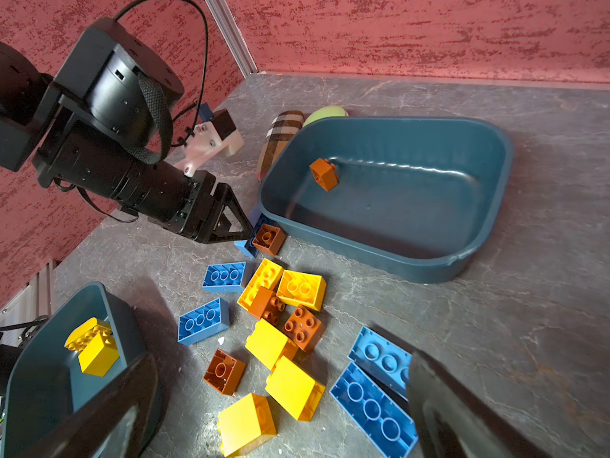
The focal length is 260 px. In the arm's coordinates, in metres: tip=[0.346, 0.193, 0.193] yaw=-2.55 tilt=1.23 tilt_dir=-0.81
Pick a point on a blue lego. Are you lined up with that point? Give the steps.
Blue lego: pixel (379, 417)
Where the gripper would land if lowered vertically: (358, 417)
Error right in the picture ≈ 0.015 m
Error up in the picture ≈ 0.001 m
Picture right, in the arm's axes = (cos(yaw), sin(yaw)) = (cos(-2.55), sin(-2.55)) = (-0.830, -0.558)
Picture up, in the arm's axes = (-sin(yaw), cos(yaw)) = (0.558, -0.830)
Move = error right × picture right + error up × picture up = 0.015 × (-0.830, -0.558) + 0.001 × (0.558, -0.830) = (-0.012, -0.009) m
Target = tip + move = (0.346, 0.193) + (-0.012, -0.009) = (0.334, 0.184) m
Length of the move = √((-0.012)² + (-0.009)²) = 0.015 m
Lined up (within 0.02 m)? 0.015 < 0.02, so yes
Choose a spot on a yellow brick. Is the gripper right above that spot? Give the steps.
Yellow brick: pixel (293, 388)
Where the gripper would land if lowered vertically: (358, 417)
Error right in the picture ≈ -0.050 m
Error up in the picture ≈ 0.021 m
Picture right, in the arm's axes = (cos(yaw), sin(yaw)) = (cos(-2.55), sin(-2.55)) = (-0.830, -0.558)
Picture up, in the arm's axes = (-sin(yaw), cos(yaw)) = (0.558, -0.830)
Move = error right × picture right + error up × picture up = -0.050 × (-0.830, -0.558) + 0.021 × (0.558, -0.830) = (0.053, 0.010) m
Target = tip + move = (0.346, 0.193) + (0.053, 0.010) = (0.399, 0.203) m
Length of the move = √(0.053² + 0.010²) = 0.054 m
Lined up (within 0.02 m)? 0.054 ≥ 0.02, so no
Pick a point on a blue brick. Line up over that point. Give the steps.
Blue brick: pixel (227, 277)
Where the gripper would land if lowered vertically: (358, 417)
Error right in the picture ≈ -0.140 m
Error up in the picture ≈ 0.149 m
Picture right, in the arm's axes = (cos(yaw), sin(yaw)) = (cos(-2.55), sin(-2.55)) = (-0.830, -0.558)
Picture up, in the arm's axes = (-sin(yaw), cos(yaw)) = (0.558, -0.830)
Move = error right × picture right + error up × picture up = -0.140 × (-0.830, -0.558) + 0.149 × (0.558, -0.830) = (0.199, -0.046) m
Target = tip + move = (0.346, 0.193) + (0.199, -0.046) = (0.545, 0.147) m
Length of the move = √(0.199² + (-0.046)²) = 0.204 m
Lined up before the move (within 0.02 m)? 0.204 ≥ 0.02, so no
